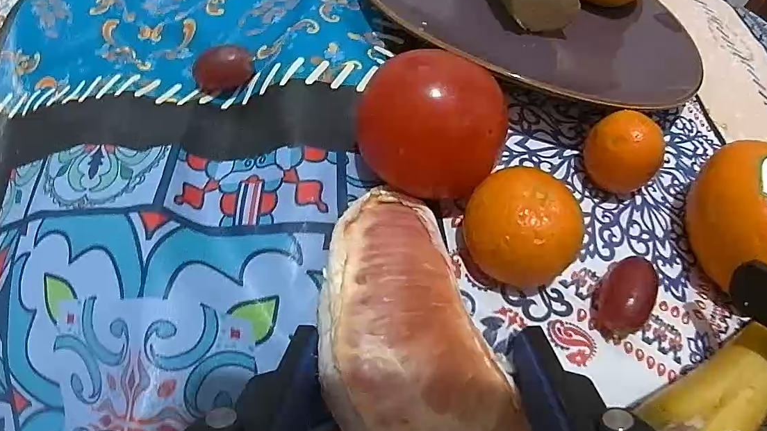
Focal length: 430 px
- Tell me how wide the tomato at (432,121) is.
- 4.5 centimetres
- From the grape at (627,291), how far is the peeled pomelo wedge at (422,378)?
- 7.1 centimetres
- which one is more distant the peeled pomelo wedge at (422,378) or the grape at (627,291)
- the grape
